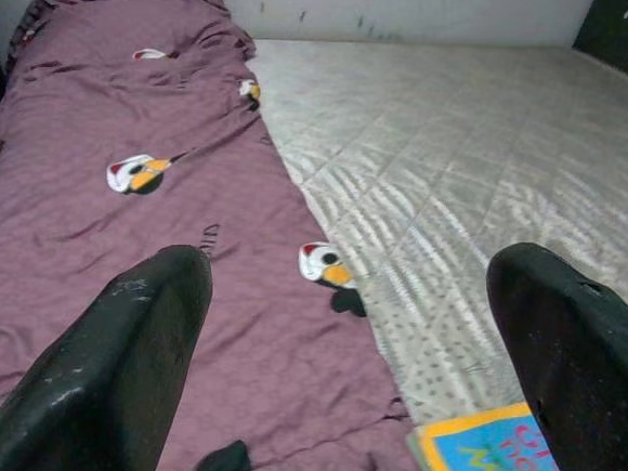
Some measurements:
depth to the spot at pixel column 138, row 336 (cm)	6.6
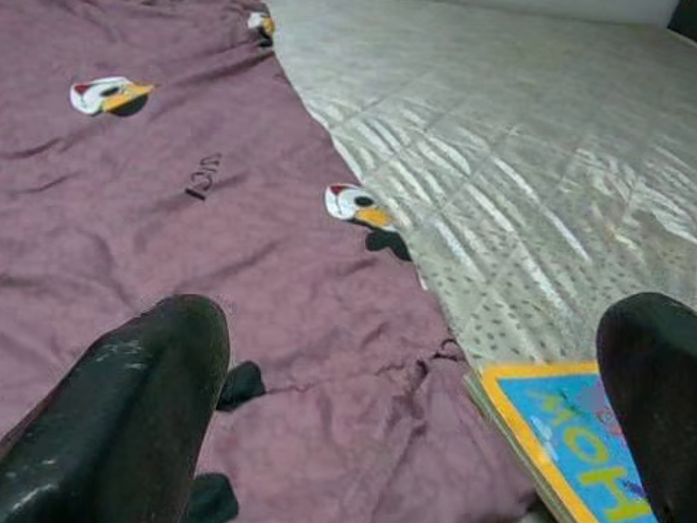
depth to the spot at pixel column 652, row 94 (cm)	113.4
